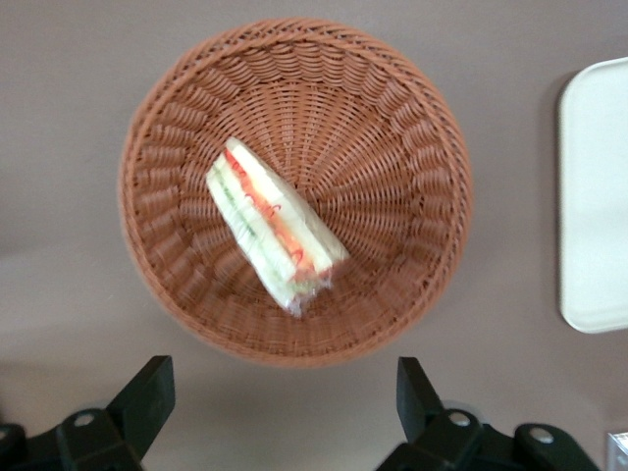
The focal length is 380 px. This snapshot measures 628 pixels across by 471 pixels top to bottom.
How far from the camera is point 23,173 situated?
36.1cm

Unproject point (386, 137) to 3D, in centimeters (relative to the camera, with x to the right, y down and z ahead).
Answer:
(6.3, -9.3, 34.4)

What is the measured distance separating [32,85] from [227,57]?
0.635 feet

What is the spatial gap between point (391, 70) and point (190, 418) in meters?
0.42

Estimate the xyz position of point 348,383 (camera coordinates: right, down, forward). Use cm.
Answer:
(3.6, 16.0, 42.7)

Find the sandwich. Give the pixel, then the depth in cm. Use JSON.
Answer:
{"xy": [274, 226], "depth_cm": 27.5}

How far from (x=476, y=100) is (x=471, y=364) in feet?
0.91

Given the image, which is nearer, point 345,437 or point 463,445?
point 463,445

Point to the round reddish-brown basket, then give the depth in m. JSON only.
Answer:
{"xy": [392, 118], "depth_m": 0.330}

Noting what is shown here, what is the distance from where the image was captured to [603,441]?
1.483 ft

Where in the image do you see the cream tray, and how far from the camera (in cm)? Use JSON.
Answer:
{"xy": [599, 196], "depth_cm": 37.0}

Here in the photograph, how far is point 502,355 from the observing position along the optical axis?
0.42 meters

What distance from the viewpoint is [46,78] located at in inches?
13.31

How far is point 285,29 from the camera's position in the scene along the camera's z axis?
27.9 centimetres

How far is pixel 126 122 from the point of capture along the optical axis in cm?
34.9

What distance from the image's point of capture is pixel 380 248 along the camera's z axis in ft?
1.22

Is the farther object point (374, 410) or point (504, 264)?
point (374, 410)

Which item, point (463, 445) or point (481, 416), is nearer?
point (463, 445)

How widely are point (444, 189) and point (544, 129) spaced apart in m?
0.12

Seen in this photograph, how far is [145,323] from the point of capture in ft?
1.33
